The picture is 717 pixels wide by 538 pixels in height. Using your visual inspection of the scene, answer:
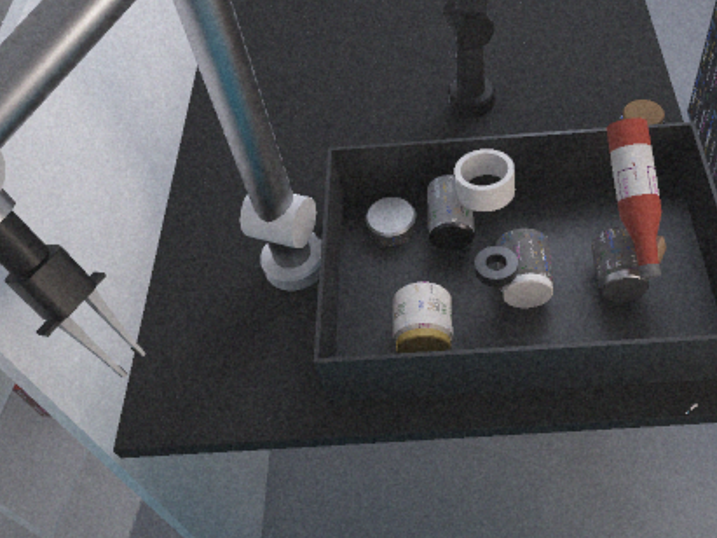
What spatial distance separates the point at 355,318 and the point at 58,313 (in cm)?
49.2

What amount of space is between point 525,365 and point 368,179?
0.457 m

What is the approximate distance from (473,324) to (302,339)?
268 mm

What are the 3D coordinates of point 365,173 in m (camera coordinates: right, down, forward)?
(0.012, -0.163, 1.347)

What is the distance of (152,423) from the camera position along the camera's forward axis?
1.199 m

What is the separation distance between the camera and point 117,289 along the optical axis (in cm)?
123.1

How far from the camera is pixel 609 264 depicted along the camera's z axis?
1.151m

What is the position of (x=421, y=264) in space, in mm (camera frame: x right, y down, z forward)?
(104, -7, 1288)

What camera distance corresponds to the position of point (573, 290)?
1216 millimetres

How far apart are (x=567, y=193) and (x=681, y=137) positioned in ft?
0.677

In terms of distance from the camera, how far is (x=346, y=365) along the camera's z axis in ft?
3.556

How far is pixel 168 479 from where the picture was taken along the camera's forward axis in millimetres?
1382

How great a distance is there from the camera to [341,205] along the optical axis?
1365mm

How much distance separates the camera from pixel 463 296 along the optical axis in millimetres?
1241

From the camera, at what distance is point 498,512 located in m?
1.867

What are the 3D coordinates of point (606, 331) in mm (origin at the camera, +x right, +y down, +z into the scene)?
(375, 94, 1167)
